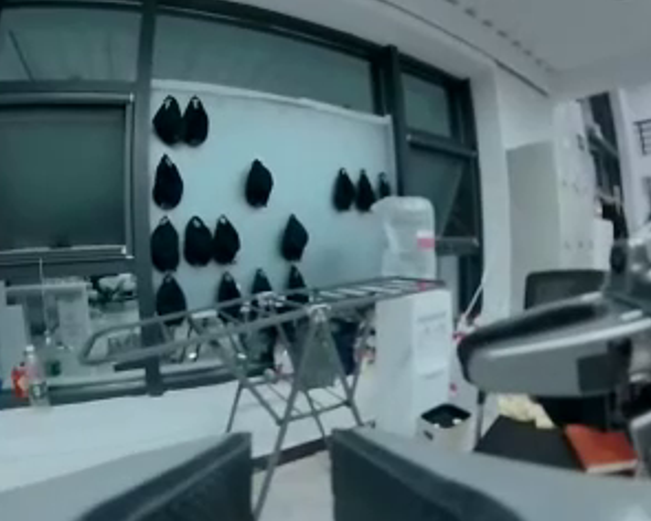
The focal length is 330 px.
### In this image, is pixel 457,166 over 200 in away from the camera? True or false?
false

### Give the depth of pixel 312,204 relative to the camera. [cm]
199.6 cm

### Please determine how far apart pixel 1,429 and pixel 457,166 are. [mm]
3438 mm

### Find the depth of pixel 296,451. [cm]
152.8 cm

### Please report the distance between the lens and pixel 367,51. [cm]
223.7 cm

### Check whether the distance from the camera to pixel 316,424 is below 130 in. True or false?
true

